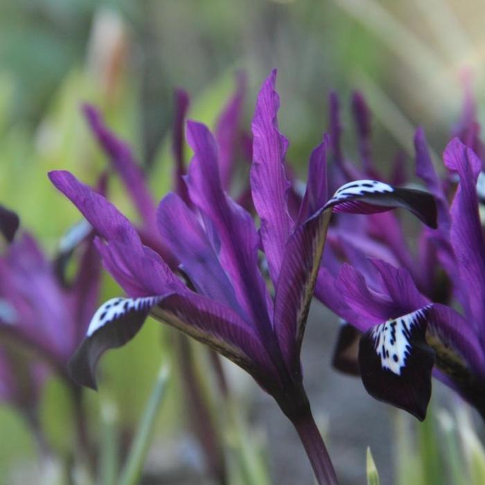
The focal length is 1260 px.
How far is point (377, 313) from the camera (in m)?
0.20
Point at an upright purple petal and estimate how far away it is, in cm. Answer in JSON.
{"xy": [269, 176], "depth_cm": 20.5}
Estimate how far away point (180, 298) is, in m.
0.20
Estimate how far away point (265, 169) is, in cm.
20.4
